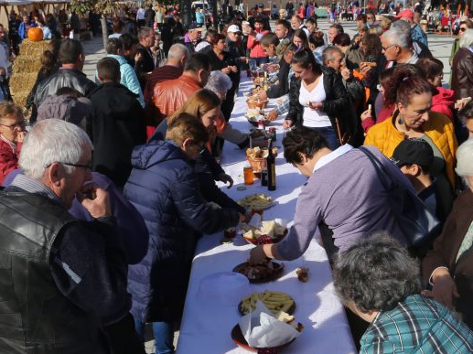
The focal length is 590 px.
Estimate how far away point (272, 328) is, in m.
2.639
